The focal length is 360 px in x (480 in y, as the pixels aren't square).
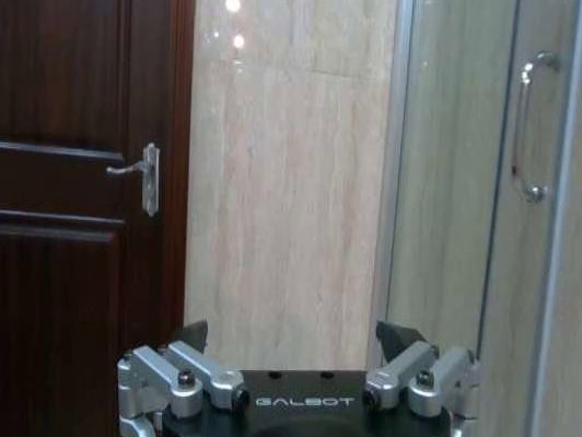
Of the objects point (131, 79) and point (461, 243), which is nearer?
point (461, 243)

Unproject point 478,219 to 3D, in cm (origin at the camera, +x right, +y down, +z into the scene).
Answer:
(31.9, 0.1, 61.5)

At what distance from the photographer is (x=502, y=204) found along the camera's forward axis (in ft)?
1.851

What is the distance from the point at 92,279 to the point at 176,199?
340mm

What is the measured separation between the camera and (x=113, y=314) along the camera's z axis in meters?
0.994

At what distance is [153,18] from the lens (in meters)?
0.925

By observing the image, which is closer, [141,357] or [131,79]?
[141,357]

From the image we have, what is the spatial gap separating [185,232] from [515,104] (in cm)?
70.9

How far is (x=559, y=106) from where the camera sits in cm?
50.5

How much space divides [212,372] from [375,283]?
0.868m

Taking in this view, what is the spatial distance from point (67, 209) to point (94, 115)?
0.210 metres

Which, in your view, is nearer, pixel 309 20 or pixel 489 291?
pixel 489 291

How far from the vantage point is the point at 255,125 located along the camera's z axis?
2.941 ft

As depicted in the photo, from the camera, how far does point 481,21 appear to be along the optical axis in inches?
25.09

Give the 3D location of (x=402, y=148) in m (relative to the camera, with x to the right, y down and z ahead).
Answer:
(0.285, -0.136, 0.917)

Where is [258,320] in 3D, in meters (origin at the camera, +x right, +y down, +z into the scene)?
(-0.085, 0.201, 0.944)

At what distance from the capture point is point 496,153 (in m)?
0.577

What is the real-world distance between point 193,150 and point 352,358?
0.598 meters

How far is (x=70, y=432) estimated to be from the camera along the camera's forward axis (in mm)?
1016

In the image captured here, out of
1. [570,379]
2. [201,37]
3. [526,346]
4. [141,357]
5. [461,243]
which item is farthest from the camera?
[570,379]

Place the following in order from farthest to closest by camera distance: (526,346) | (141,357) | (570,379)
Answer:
(570,379)
(526,346)
(141,357)

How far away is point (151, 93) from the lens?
0.945 meters

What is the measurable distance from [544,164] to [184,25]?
74.8 cm
